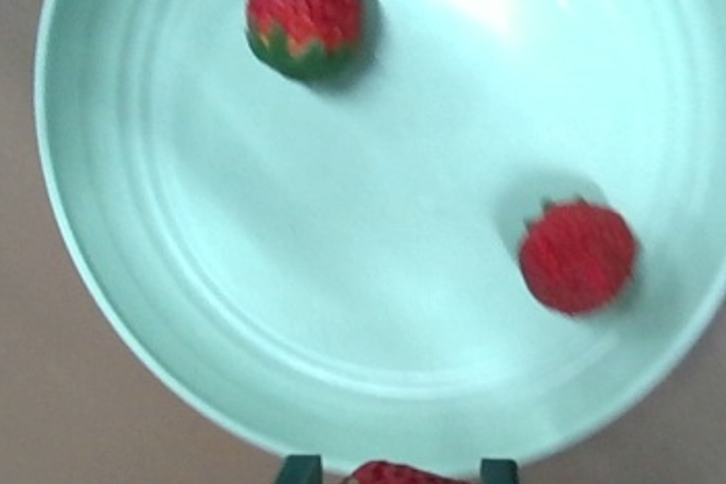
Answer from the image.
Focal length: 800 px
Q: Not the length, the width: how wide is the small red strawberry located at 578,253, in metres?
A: Looks like 0.029 metres.
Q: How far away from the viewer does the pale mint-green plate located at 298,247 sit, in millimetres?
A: Approximately 245 millimetres.
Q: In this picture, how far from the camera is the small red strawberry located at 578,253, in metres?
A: About 0.207 metres.
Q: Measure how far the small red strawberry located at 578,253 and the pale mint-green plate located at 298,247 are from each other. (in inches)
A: 3.5 inches
